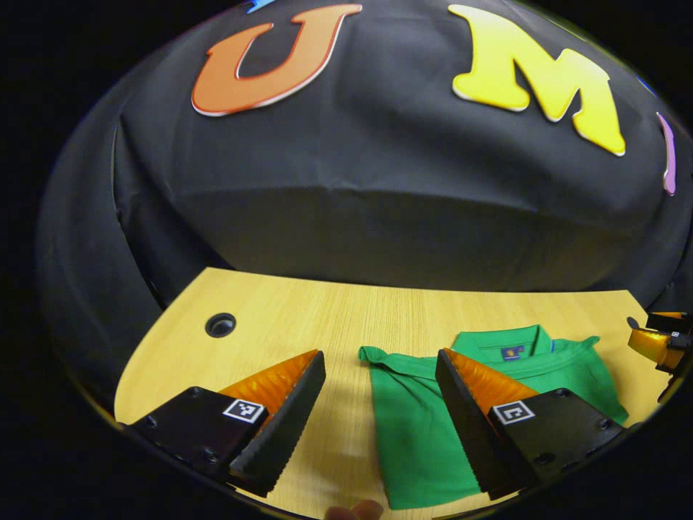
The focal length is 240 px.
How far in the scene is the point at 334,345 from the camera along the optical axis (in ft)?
0.899

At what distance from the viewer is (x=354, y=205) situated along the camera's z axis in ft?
0.992

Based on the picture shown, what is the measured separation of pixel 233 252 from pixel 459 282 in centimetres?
40.4

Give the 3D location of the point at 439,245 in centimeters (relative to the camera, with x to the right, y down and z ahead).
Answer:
(13.4, -2.4, 31.6)

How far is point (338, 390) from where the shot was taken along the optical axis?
0.215 meters

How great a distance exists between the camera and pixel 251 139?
10.41 inches

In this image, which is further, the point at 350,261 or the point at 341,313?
the point at 350,261

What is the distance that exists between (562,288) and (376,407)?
441 mm

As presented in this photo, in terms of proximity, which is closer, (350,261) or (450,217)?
(450,217)

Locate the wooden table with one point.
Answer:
[288, 318]

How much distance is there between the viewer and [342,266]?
370 millimetres

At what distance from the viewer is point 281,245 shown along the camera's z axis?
0.363 meters

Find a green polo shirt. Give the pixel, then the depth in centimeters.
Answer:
(425, 426), 16.4 centimeters

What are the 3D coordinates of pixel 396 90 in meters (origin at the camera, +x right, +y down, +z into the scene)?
(0.047, -0.232, 0.201)

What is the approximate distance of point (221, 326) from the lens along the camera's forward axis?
0.294 meters

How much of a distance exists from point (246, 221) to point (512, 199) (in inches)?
15.74

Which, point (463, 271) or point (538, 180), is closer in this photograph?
point (538, 180)

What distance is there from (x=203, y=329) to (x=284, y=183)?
0.269m

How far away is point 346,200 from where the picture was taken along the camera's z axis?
0.986 feet
